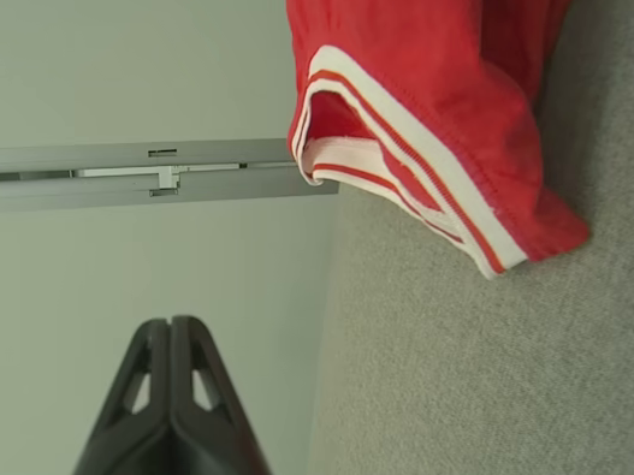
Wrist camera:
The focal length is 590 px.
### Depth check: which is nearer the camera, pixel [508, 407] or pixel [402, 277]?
Pixel [508, 407]

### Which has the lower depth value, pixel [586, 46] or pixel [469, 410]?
Pixel [586, 46]

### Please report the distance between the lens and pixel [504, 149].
7.2 inches

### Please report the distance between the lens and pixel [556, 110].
8.0 inches

